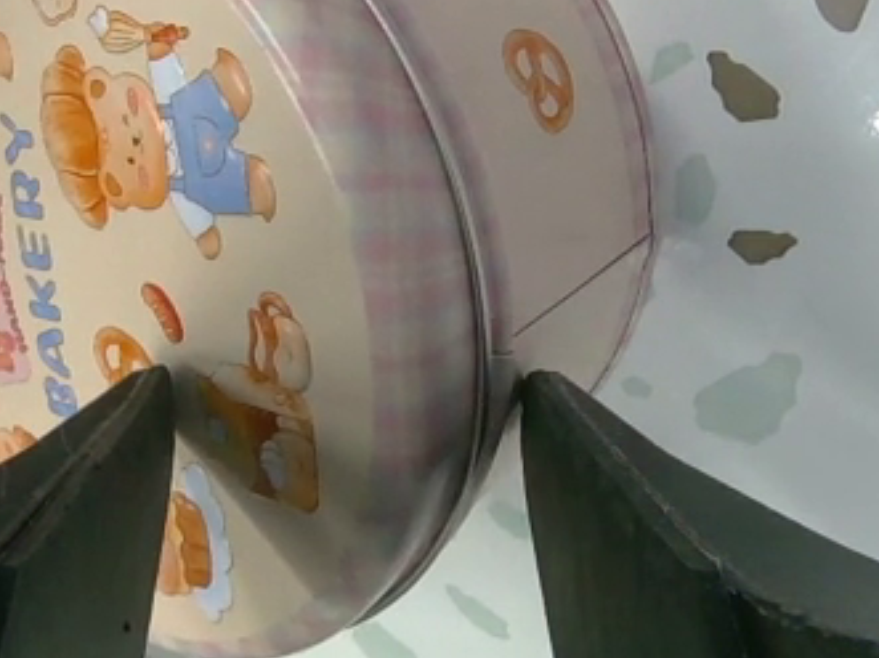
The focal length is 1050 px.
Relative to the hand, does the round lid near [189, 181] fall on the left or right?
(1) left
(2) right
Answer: (1)
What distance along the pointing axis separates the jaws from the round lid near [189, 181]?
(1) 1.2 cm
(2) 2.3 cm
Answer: (1)
